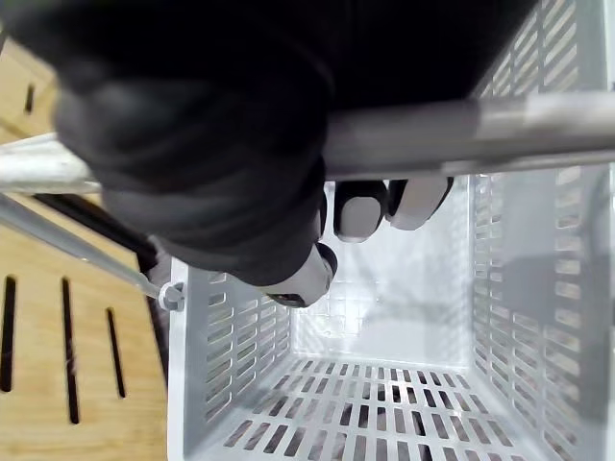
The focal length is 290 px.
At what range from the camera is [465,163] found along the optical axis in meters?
0.06

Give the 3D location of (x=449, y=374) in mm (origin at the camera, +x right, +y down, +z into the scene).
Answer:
(159, 140, 309)

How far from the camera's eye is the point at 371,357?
0.35 m

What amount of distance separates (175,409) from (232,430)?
5.3cm

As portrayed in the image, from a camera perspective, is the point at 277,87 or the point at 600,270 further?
the point at 600,270

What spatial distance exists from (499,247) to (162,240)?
0.949 feet

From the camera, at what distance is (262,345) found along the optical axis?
0.30m

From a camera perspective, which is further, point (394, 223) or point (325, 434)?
point (325, 434)

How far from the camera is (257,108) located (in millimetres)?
47

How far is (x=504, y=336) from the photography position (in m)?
0.25

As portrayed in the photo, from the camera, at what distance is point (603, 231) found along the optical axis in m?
0.14

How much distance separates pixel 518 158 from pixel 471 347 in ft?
1.04

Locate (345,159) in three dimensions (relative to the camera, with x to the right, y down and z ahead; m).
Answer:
(0.010, -0.019, 0.066)

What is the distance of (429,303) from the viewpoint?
33.8 centimetres

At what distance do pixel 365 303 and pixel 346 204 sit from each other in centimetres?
28.2

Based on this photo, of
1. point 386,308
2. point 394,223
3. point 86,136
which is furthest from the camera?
point 386,308

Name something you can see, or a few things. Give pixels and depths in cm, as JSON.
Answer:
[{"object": "handle", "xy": [538, 125], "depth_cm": 5.6}]

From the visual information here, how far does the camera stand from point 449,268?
0.34 meters
